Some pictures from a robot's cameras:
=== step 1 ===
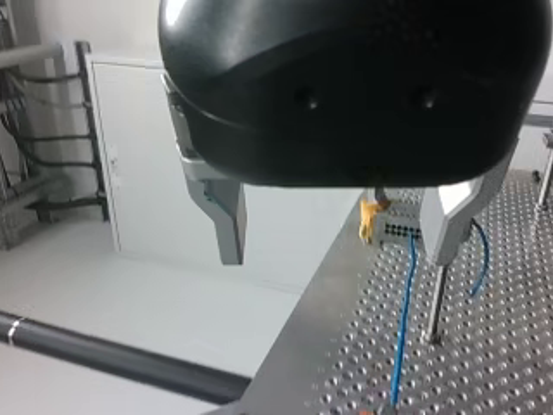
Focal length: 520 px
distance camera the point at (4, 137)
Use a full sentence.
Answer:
In this image, the depth of the point at (4, 137) is roughly 2.02 m.
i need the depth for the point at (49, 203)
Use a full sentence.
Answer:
Along the camera's viewing axis, the point at (49, 203) is 2.16 m out.
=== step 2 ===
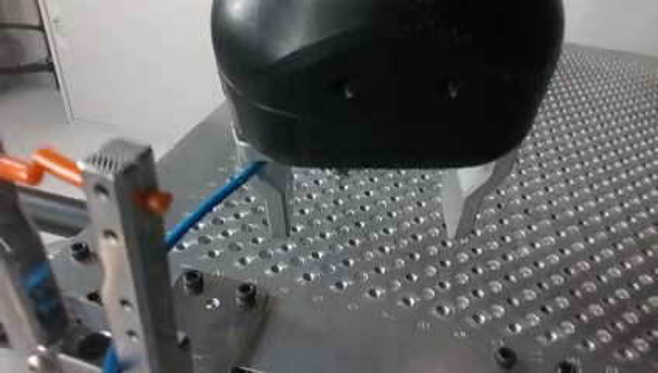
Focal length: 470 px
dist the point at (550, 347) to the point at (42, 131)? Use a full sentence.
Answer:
The actual distance between the point at (550, 347) and the point at (42, 131) is close to 1.81 m.
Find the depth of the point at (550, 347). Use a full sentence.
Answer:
The point at (550, 347) sits 0.26 m from the camera.
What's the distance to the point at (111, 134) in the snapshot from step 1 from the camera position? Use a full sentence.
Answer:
The point at (111, 134) in the snapshot from step 1 sits 1.75 m from the camera.
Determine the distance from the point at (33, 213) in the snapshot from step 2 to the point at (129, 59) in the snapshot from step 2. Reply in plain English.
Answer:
Straight-line distance, the point at (33, 213) in the snapshot from step 2 to the point at (129, 59) in the snapshot from step 2: 1.31 m.
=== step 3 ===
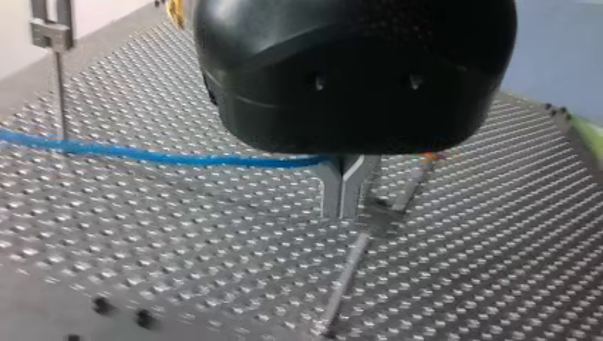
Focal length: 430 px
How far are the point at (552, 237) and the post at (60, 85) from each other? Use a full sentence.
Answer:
The segment joining the point at (552, 237) and the post at (60, 85) has a length of 0.53 m.
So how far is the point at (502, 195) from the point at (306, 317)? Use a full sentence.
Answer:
The direct distance between the point at (502, 195) and the point at (306, 317) works out to 0.33 m.
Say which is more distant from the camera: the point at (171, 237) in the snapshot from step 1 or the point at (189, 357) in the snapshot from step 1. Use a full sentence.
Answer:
Between the point at (171, 237) in the snapshot from step 1 and the point at (189, 357) in the snapshot from step 1, the greater distance from the camera belongs to the point at (171, 237) in the snapshot from step 1.
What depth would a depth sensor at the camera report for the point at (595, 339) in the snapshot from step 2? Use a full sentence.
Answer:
The camera is separated from the point at (595, 339) in the snapshot from step 2 by 0.27 m.
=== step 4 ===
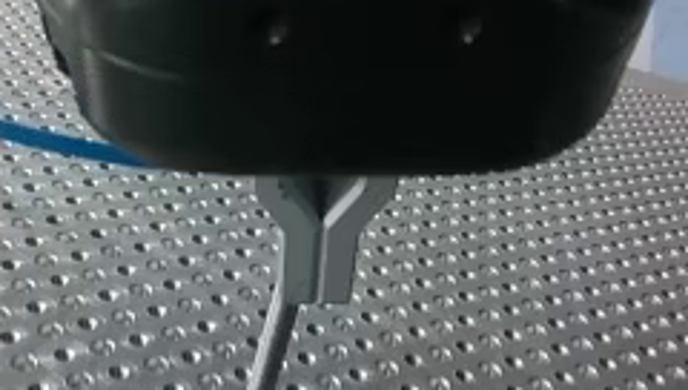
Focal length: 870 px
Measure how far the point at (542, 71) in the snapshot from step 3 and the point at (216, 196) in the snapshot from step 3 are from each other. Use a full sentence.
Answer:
The real-world distance between the point at (542, 71) in the snapshot from step 3 and the point at (216, 196) in the snapshot from step 3 is approximately 0.77 m.
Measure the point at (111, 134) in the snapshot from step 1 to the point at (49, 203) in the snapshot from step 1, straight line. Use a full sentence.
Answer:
The point at (111, 134) in the snapshot from step 1 and the point at (49, 203) in the snapshot from step 1 sit about 0.60 m from each other.
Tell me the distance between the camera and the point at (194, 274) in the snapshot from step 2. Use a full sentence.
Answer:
From the lens, the point at (194, 274) in the snapshot from step 2 is about 0.26 m away.
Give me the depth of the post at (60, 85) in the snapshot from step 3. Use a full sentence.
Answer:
The distance between the lens and the post at (60, 85) in the snapshot from step 3 is 0.38 m.
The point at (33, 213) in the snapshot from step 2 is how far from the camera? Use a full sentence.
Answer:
From the lens, the point at (33, 213) in the snapshot from step 2 is about 0.35 m away.
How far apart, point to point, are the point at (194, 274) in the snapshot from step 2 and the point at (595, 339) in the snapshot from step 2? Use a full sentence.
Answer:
A straight line from the point at (194, 274) in the snapshot from step 2 to the point at (595, 339) in the snapshot from step 2 would be 0.23 m long.
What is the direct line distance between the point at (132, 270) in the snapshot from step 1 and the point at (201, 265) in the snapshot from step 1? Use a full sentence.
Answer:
The real-world distance between the point at (132, 270) in the snapshot from step 1 and the point at (201, 265) in the snapshot from step 1 is approximately 0.24 m.
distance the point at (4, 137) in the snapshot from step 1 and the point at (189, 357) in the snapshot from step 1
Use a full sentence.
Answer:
The actual distance between the point at (4, 137) in the snapshot from step 1 and the point at (189, 357) in the snapshot from step 1 is close to 1.16 m.
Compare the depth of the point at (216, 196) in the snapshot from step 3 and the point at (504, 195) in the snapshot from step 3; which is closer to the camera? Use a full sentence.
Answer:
Of the point at (216, 196) in the snapshot from step 3 and the point at (504, 195) in the snapshot from step 3, the camera is closer to the point at (216, 196) in the snapshot from step 3.
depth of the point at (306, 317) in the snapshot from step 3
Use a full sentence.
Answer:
The point at (306, 317) in the snapshot from step 3 appears at a camera distance of 0.33 m.
